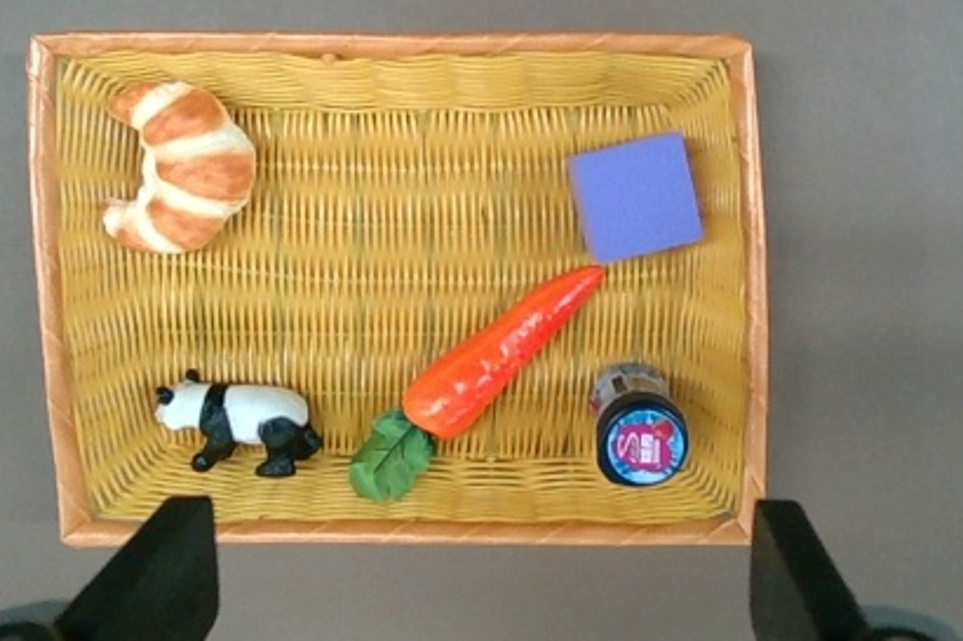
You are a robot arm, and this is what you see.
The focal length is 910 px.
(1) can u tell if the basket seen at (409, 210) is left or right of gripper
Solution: left
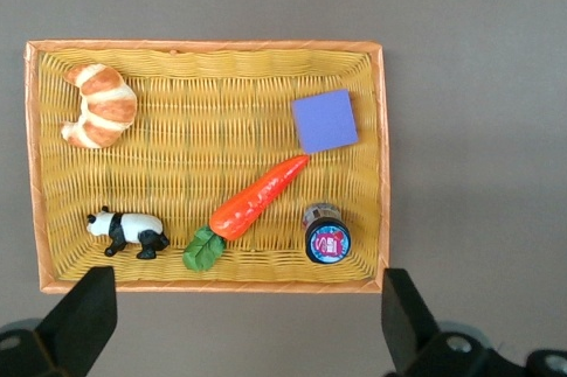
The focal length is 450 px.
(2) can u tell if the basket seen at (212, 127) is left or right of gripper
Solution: left
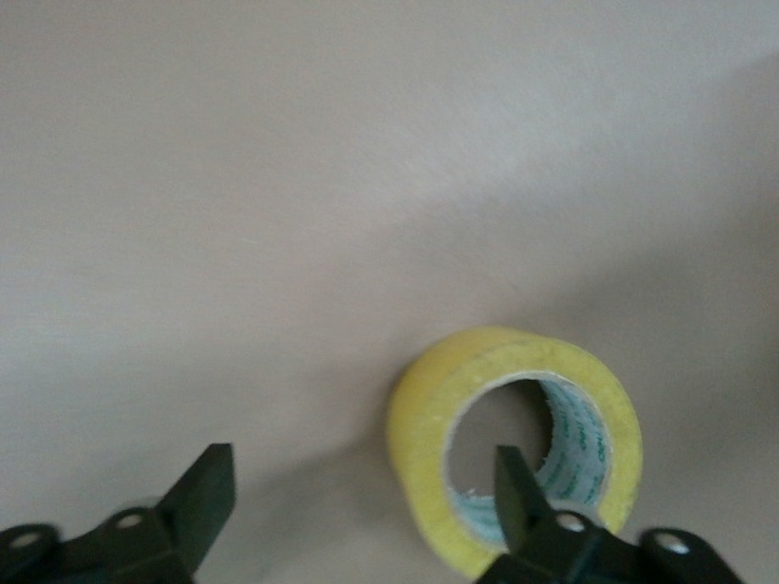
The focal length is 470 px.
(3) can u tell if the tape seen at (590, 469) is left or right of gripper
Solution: right
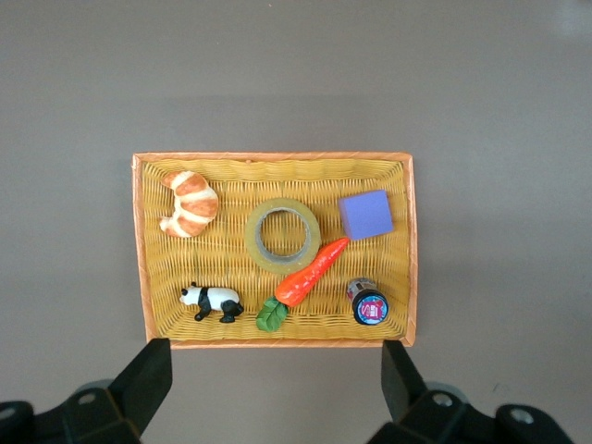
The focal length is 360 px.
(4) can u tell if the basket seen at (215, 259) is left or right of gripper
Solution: left
